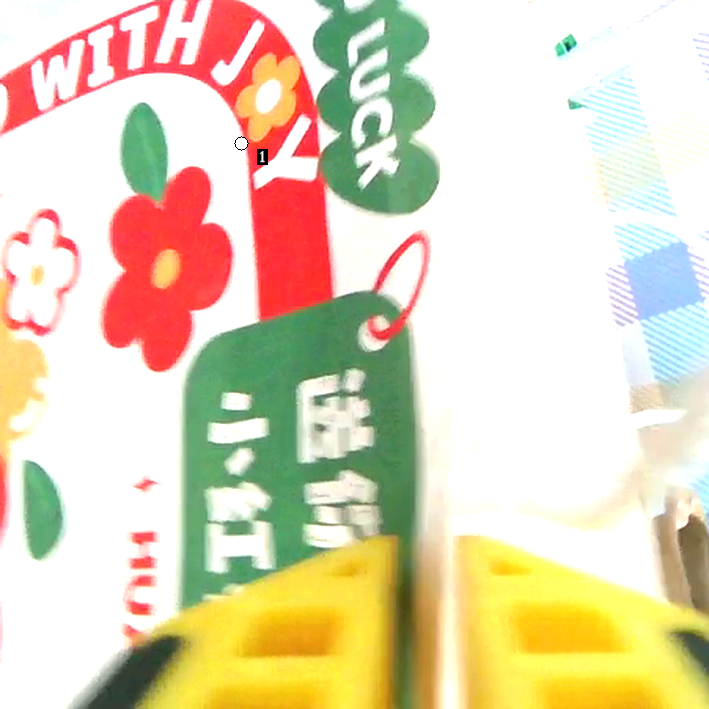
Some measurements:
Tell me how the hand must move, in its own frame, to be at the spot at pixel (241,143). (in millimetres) Left by 38mm, up by 52mm and forward by 65mm
